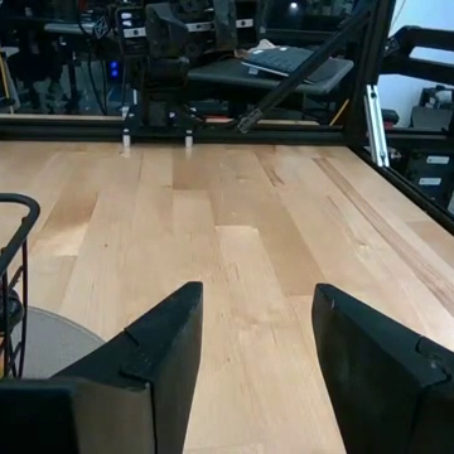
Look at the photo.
The distance separating the basket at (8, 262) from the fingertips is 127mm.
